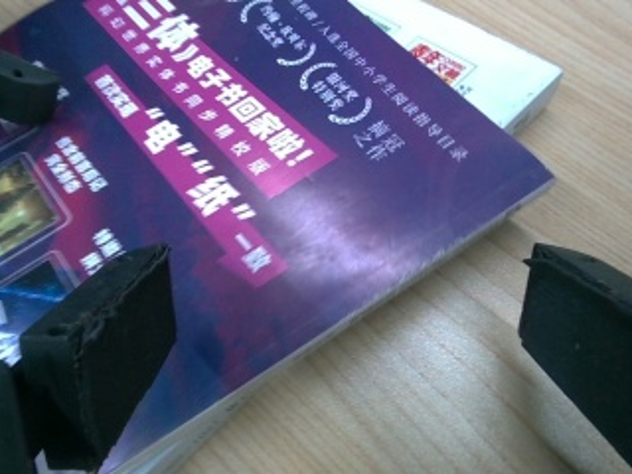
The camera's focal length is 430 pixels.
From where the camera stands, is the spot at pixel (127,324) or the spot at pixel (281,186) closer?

the spot at pixel (127,324)

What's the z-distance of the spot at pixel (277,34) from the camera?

15.3 centimeters

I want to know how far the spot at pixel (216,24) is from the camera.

16.1 centimeters

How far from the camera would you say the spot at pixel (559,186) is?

13.7 centimeters

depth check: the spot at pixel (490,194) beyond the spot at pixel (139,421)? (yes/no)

yes

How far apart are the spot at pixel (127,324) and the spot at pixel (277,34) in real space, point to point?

12.1 centimeters

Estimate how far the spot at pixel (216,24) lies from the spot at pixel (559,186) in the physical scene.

13.4 centimeters

